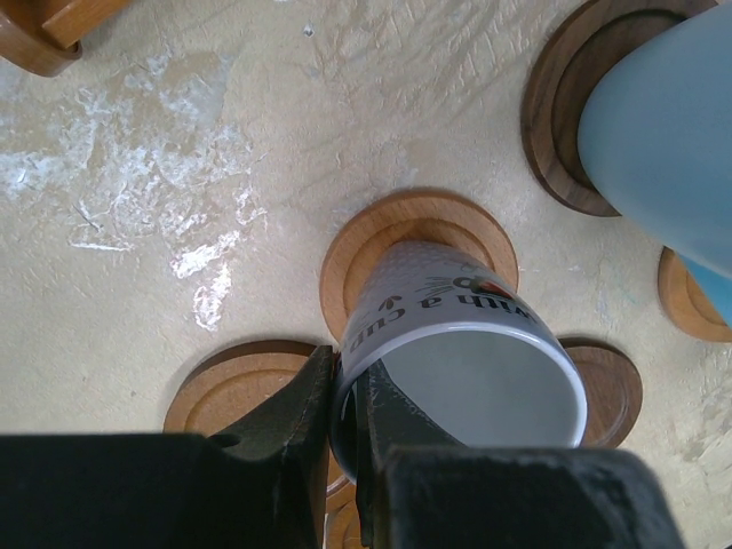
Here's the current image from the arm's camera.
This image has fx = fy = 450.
**Out of the spot at pixel 38,447 and the spot at pixel 594,191, which one is the farther away? Use a full sentence.**
In this photo, of the spot at pixel 38,447 and the spot at pixel 594,191, the more distant one is the spot at pixel 594,191.

